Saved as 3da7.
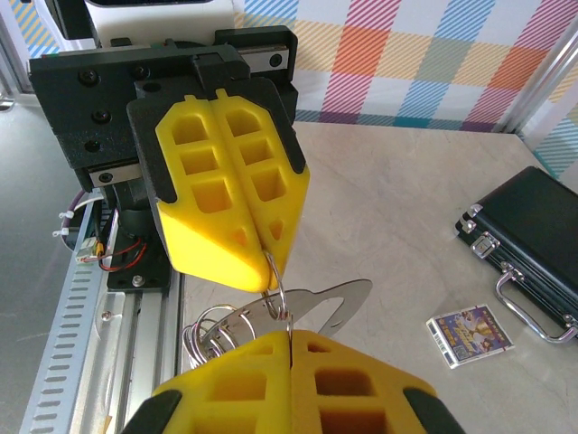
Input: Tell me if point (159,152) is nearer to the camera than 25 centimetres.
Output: Yes.
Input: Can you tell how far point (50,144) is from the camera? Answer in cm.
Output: 54.6 centimetres, roughly.
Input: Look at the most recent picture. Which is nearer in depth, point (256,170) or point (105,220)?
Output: Point (256,170) is in front.
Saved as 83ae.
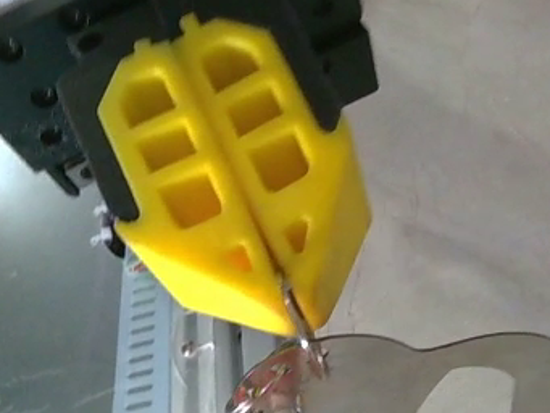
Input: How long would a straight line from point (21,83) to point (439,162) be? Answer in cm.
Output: Just about 34.5 centimetres.
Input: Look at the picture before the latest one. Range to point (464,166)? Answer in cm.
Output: I'd say 68.2 centimetres.
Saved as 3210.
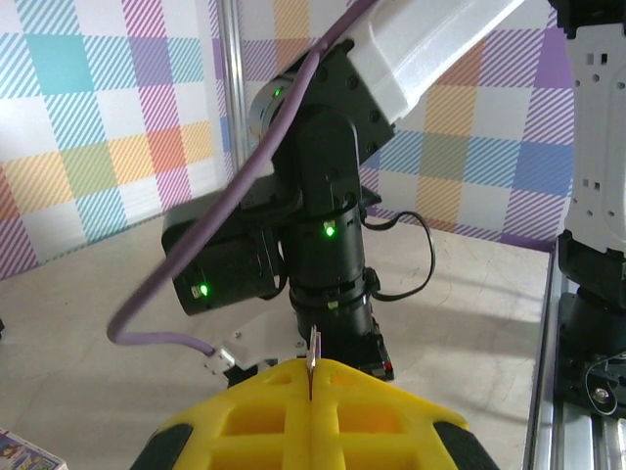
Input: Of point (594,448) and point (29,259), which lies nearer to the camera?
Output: Closer: point (594,448)
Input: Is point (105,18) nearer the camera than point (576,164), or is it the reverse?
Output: Point (576,164), it seems.
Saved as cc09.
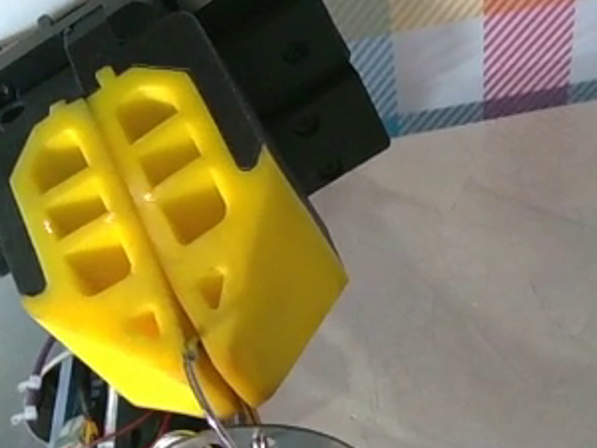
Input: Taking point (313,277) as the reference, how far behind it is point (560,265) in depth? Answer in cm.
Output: It's 43.5 centimetres farther away.
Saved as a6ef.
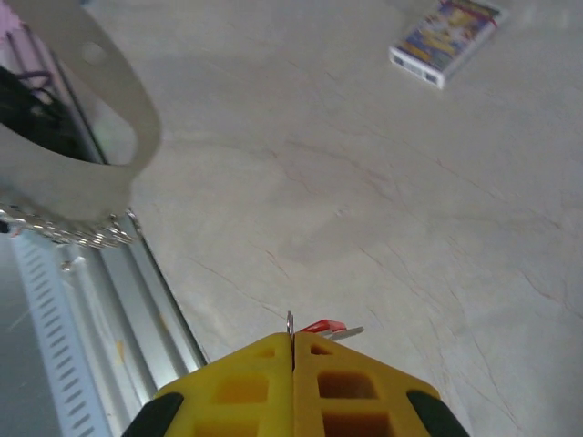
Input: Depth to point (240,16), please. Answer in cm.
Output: The depth is 43.4 centimetres.
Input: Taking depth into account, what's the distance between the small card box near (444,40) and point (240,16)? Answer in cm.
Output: Just about 24.4 centimetres.
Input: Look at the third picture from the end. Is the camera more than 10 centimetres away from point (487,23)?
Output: Yes.
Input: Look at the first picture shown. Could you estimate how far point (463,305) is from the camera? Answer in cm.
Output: 47.8 centimetres, roughly.
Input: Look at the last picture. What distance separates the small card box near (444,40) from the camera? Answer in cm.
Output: I'd estimate 32.4 centimetres.
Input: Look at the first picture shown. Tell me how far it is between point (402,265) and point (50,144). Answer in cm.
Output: Roughly 56.4 centimetres.
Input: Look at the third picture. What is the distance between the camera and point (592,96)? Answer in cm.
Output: 29.8 centimetres or so.
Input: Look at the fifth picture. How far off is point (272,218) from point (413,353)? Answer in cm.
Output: Approximately 15.7 centimetres.
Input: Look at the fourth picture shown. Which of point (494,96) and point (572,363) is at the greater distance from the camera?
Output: That would be point (494,96).
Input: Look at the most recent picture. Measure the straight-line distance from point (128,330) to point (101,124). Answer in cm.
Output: I'd say 25.3 centimetres.
